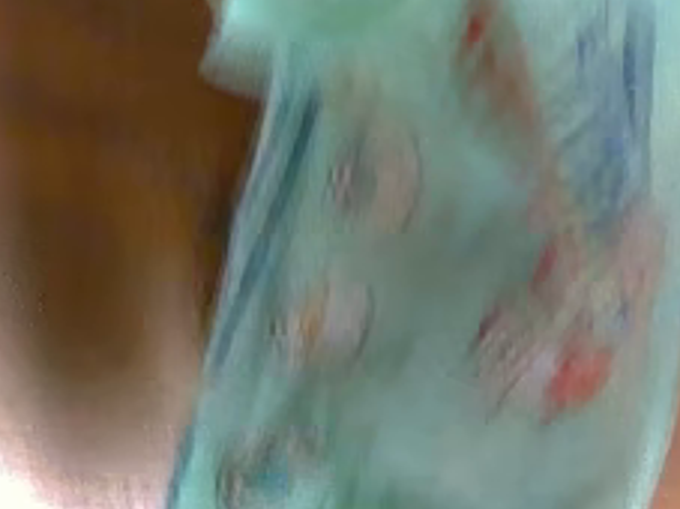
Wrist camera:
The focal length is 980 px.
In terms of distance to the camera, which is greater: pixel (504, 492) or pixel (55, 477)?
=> Pixel (55, 477)
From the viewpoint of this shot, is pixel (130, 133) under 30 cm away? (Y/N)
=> Y
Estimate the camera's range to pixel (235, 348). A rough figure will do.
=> 11 cm
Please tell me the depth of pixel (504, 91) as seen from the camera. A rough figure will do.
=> 10 cm
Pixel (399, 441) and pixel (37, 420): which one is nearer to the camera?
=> Pixel (399, 441)
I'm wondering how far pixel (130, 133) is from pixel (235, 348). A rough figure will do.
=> 3 cm
